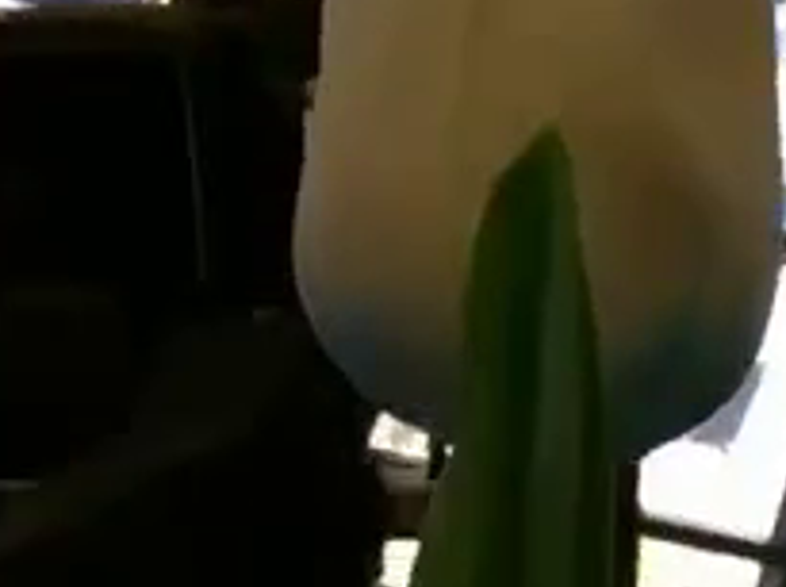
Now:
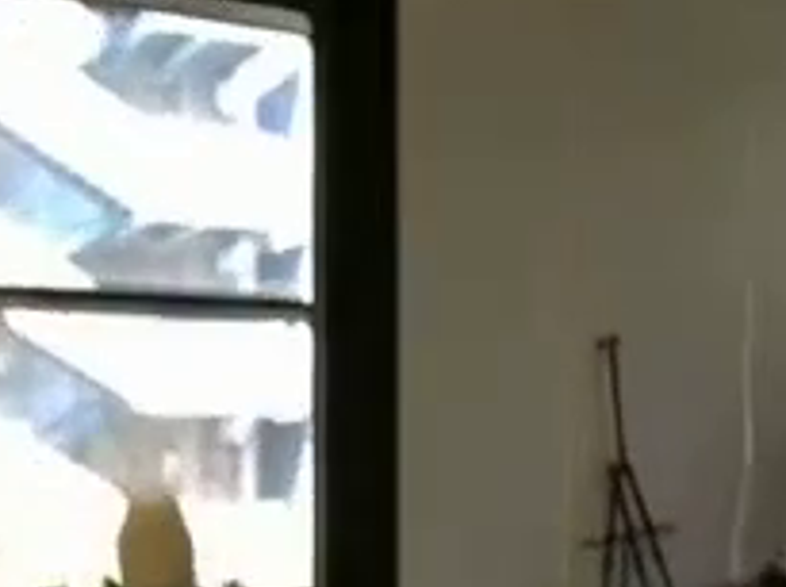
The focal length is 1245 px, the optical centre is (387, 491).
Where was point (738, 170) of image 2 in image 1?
out of view
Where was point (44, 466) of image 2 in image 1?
hidden
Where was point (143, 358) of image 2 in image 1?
hidden
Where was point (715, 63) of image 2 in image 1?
out of view
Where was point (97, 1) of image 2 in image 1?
out of view
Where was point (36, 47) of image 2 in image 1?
out of view
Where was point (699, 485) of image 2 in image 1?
out of view
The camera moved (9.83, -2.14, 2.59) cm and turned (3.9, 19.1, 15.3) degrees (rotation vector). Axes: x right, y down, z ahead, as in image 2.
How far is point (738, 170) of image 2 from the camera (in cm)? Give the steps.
In image 1: out of view, so can't triangulate
Depth ≈ 363.8 cm
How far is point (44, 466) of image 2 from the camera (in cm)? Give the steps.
In image 1: hidden, so can't triangulate
Depth ≈ 351.0 cm
